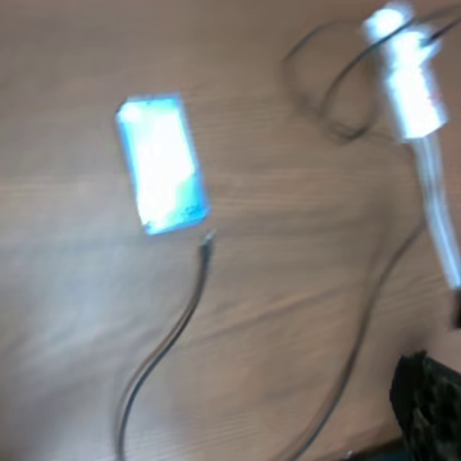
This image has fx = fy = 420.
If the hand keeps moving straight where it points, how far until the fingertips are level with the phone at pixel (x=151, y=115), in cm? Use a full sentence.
The axial distance from the jaws to the phone at pixel (x=151, y=115) is 43.8 centimetres.
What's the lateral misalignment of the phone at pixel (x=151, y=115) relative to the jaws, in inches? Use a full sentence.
The side-to-side move that centers the gripper on the phone at pixel (x=151, y=115) is 1.2 inches left.
